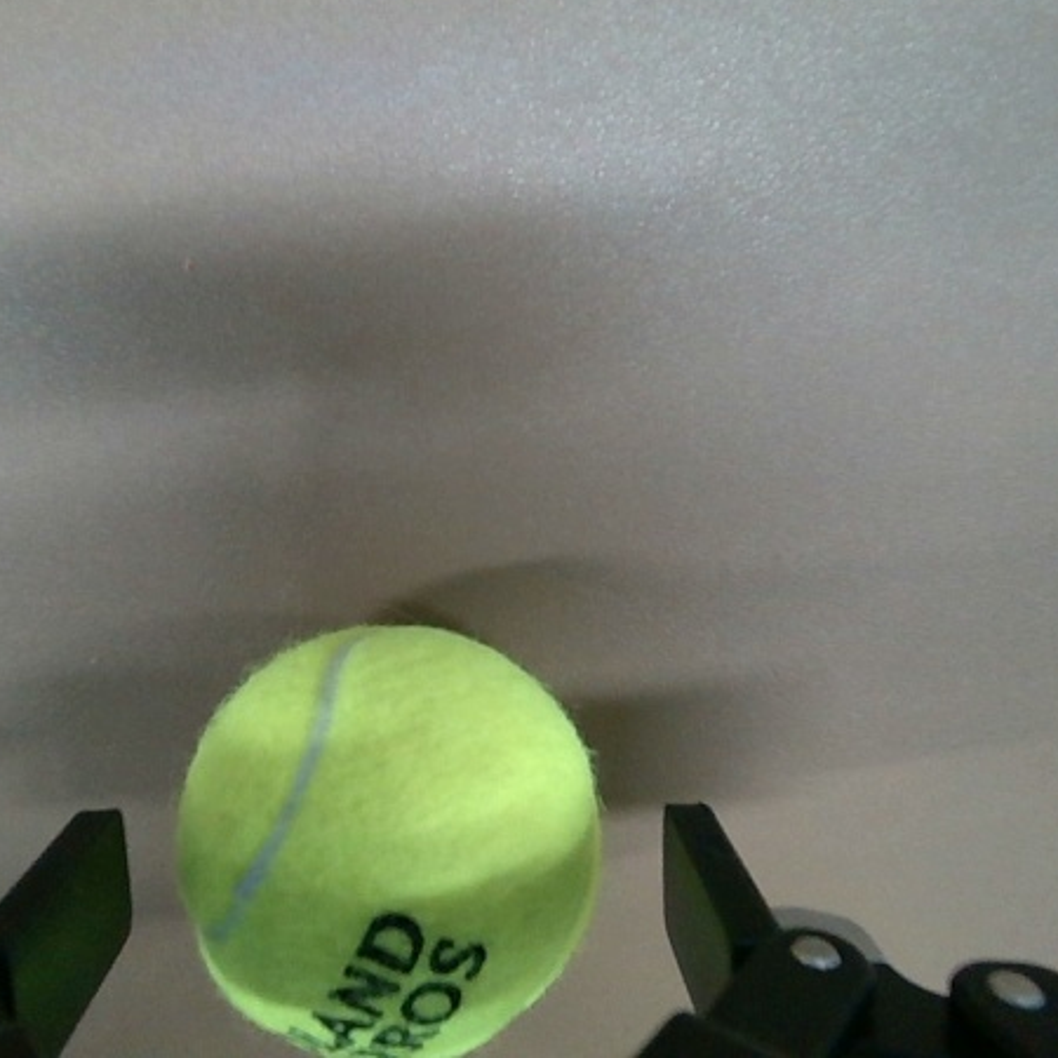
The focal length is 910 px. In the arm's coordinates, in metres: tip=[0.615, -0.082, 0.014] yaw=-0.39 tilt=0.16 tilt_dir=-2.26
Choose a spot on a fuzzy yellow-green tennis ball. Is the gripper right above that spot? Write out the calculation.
Fuzzy yellow-green tennis ball: pixel (389, 835)
Going straight down, the gripper lands at: (397, 828)
Error right in the image ≈ 0.003 m
Error up in the image ≈ 0.024 m
Image right, in the arm's axes = (cos(yaw), sin(yaw)) = (cos(-0.39), sin(-0.39)) = (0.925, -0.380)
Image up, in the arm's axes = (-sin(yaw), cos(yaw)) = (0.380, 0.925)
Move = error right * image right + error up * image up = 0.003 * (0.925, -0.380) + 0.024 * (0.380, 0.925) = (0.012, 0.021) m
Target = tip + move = (0.615, -0.082) + (0.012, 0.021) = (0.627, -0.061) m
Distance to move = sqrt(0.012^2 + 0.021^2) = 0.024 m
Lined up (within 0.02 m)? 0.024 >= 0.02, so no
